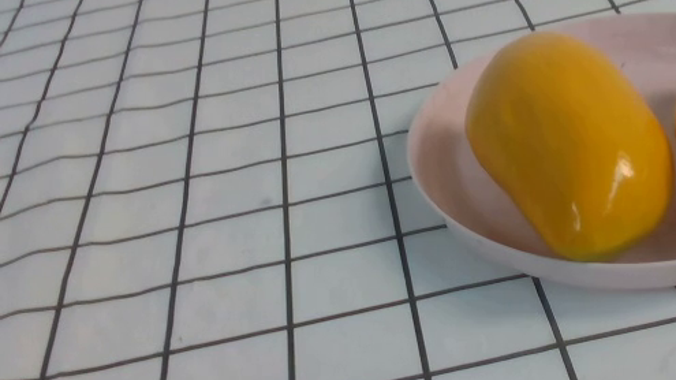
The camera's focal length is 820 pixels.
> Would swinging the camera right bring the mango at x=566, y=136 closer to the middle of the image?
yes
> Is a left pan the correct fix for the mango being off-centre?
no
